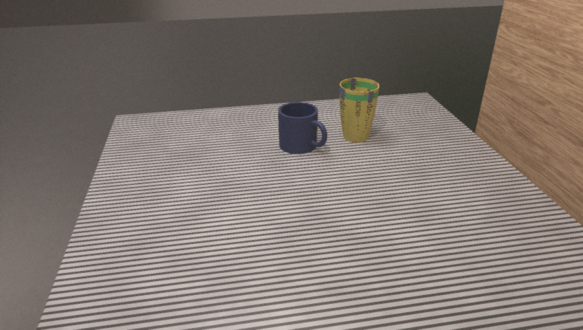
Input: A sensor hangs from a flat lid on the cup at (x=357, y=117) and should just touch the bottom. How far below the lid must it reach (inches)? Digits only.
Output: 4
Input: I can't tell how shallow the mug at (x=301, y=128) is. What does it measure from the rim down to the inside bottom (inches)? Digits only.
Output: 3
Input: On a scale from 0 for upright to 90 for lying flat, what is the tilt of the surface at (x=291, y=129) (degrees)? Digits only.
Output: 0
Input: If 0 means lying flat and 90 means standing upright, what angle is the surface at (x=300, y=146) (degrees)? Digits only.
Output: 89
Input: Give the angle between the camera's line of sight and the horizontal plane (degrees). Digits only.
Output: 31
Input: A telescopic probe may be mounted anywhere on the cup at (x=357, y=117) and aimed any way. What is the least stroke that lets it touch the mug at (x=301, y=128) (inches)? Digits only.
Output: 2
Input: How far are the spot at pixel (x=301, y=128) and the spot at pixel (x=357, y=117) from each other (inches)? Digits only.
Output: 4
